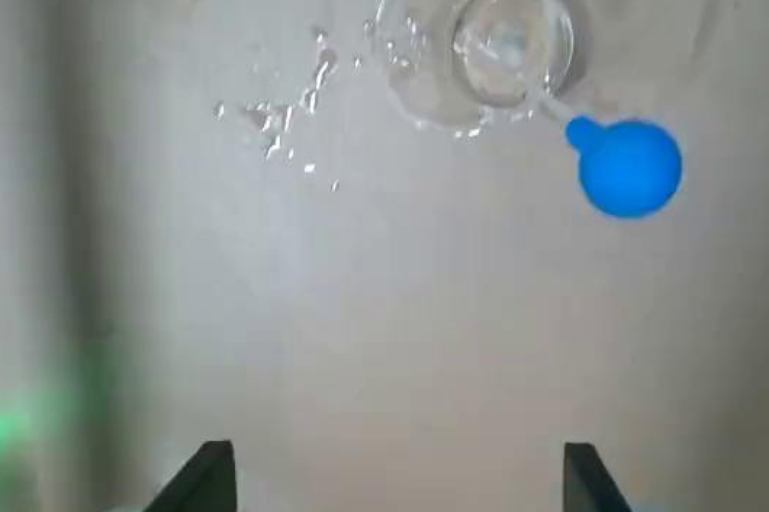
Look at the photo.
* **measured fingertip distance to the blue bulb located at (630, 158):** 11.6 cm.
